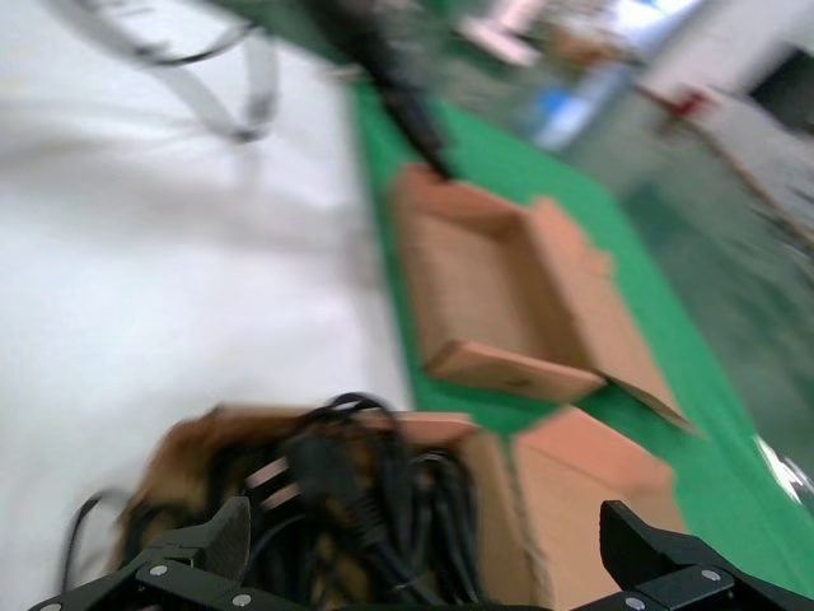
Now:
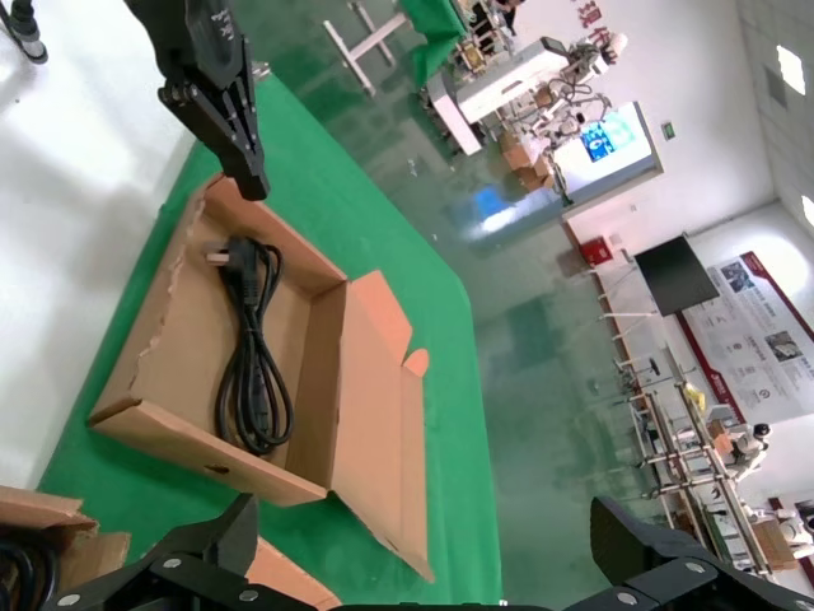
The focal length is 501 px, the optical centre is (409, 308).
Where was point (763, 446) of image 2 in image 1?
out of view
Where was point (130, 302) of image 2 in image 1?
[394, 284]
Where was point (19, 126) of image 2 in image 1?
[267, 187]
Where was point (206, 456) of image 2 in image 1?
[510, 371]
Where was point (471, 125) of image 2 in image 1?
[515, 35]
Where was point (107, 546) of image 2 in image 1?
[486, 442]
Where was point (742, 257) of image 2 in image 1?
out of view
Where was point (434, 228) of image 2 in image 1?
hidden
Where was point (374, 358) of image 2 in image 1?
[572, 269]
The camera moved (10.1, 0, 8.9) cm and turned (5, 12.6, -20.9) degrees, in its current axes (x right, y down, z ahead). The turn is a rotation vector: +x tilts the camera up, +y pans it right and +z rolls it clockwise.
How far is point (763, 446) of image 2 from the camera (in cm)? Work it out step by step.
In image 1: out of view, so can't triangulate
Estimated depth ≈ 439.1 cm
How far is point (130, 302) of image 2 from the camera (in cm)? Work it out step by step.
In image 1: (394, 284)
Lens distortion: small
With the camera's turn undone = (394, 284) rotated by (-5, -12.6, 20.9) degrees = (286, 303)
Parallax in x = 286 − 130 = 156 px
Pixels from centre = 286 − 409 = -123 px
Depth = (focal length × move right − pixels from centre × move ahead) ÷ parallax = (501 × 10.1 − (-123) × 8.9) ÷ 156 = (5060.1 − (-1094.7)) ÷ 156 = 6154.8 ÷ 156 = 39.5 cm
